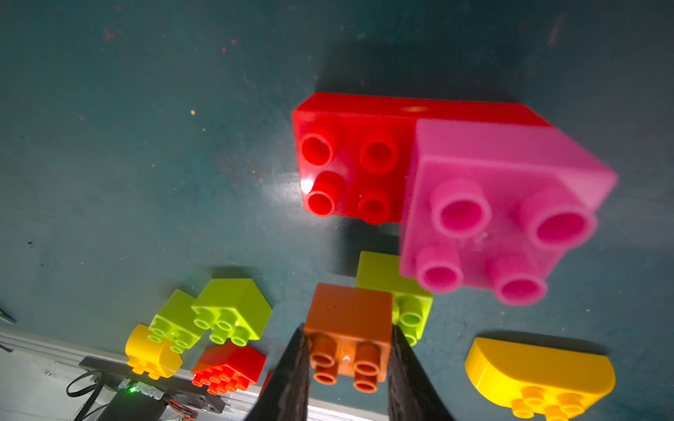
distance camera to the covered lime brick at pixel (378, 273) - 10.1 cm
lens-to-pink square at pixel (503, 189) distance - 4.3 cm
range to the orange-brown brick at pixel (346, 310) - 8.7 cm
